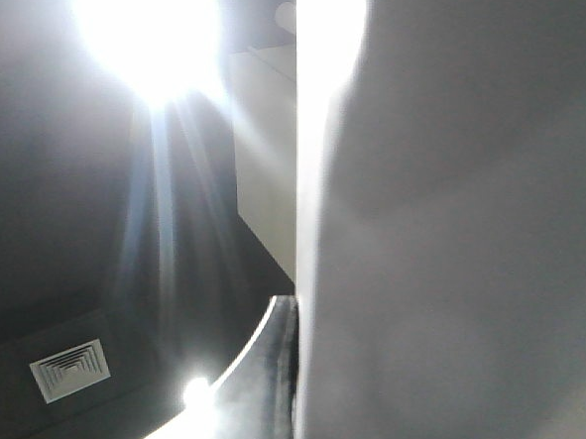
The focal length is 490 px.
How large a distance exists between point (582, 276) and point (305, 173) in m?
0.044

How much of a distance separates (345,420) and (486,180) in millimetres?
46

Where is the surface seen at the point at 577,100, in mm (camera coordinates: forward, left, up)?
(60, -35, 14)

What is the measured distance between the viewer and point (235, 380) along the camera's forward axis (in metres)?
0.080

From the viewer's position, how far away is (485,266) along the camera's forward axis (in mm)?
70

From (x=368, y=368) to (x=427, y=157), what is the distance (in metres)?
0.037

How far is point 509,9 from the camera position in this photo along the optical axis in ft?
0.185

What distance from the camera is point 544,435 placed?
3.30 inches

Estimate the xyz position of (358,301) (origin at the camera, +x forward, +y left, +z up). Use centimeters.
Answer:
(7.9, -1.0, -1.3)

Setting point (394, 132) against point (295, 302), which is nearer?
point (394, 132)

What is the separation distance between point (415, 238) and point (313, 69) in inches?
1.26

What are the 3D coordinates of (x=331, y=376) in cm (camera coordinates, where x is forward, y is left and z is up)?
(8.4, -0.6, -2.6)

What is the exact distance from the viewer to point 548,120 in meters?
0.061

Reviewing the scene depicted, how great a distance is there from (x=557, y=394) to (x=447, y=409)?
0.018 meters

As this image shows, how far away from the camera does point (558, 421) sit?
8.3cm

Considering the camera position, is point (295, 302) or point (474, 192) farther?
point (295, 302)

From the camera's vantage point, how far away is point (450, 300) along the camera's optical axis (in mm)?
74

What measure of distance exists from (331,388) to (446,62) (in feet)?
0.178

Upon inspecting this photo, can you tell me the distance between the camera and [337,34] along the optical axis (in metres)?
0.071

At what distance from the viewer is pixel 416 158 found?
0.067m
